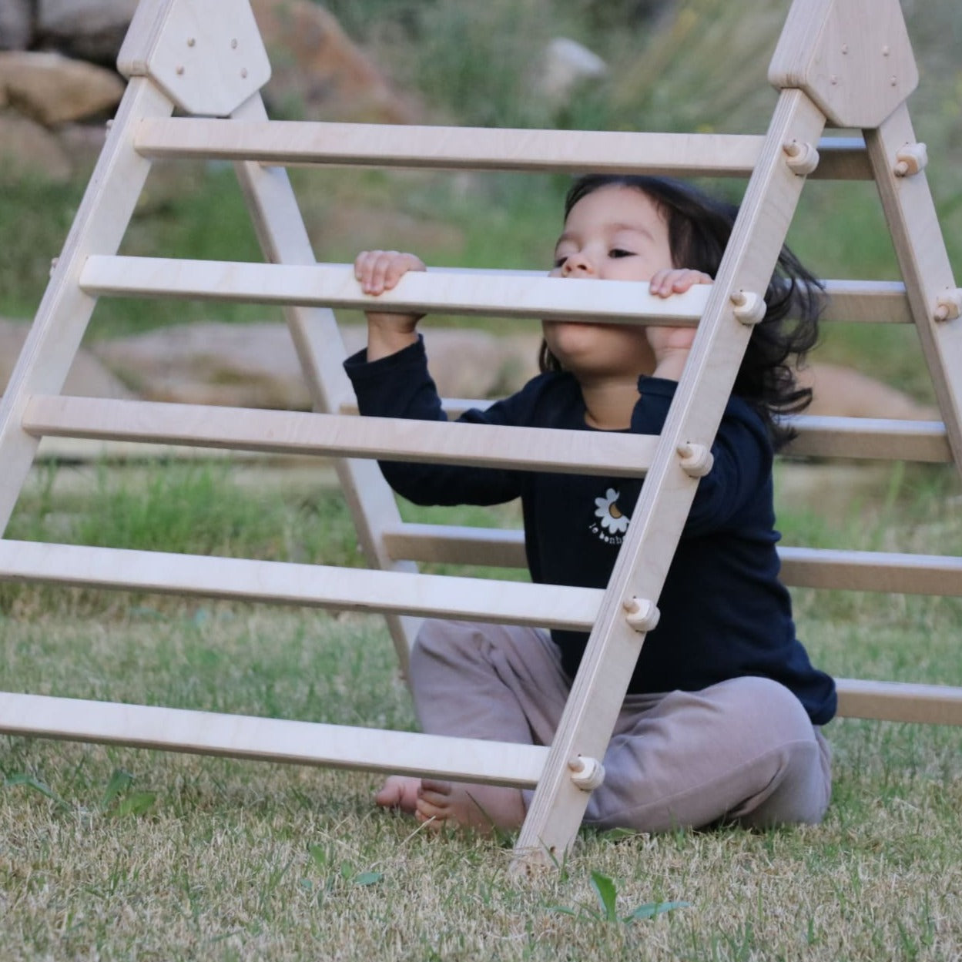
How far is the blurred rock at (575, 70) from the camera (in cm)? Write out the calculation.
Endpoints: (542, 93), (599, 56)
Real span ≈ 29.1 cm
Apparent span = √((599 - 542)² + (93 - 56)²) = 68 px
Focal length ≈ 3010 px
Distance = focal length × real span / apparent span = 3010 × 29.1 / 68 = 1288.1 cm
